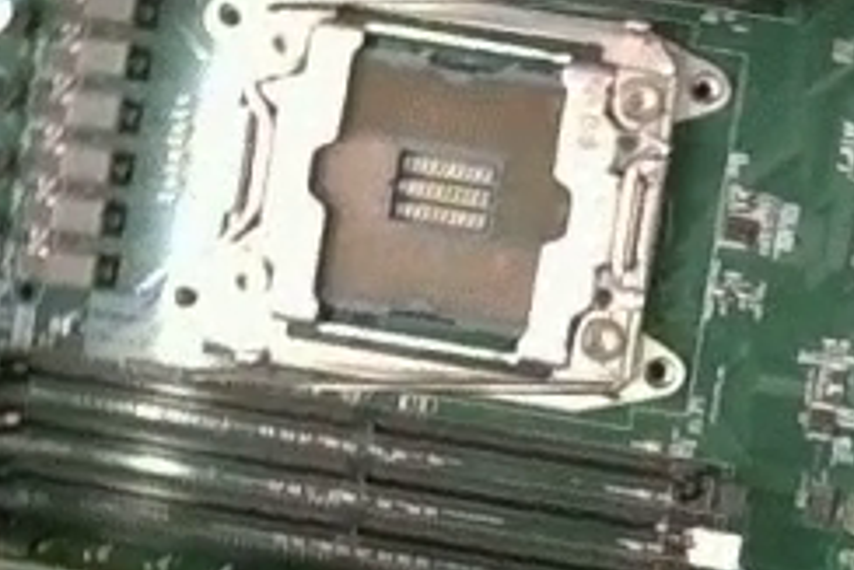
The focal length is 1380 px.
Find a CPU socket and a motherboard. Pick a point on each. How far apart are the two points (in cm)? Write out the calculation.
CPU socket: pixel (428, 169), depth ≈ 27.0 cm
Motherboard: pixel (327, 253), depth ≈ 27.0 cm
Gap across the image ≈ 2.6 cm
Depth gap = 27.0 - 27.0 = 0.0 cm
Distance = √(gap across the image² + depth gap²) = √(2.6² + 0.0²) = 2.6 cm
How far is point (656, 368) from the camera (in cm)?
27.1
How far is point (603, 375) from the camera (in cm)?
26.8
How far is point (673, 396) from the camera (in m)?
0.271
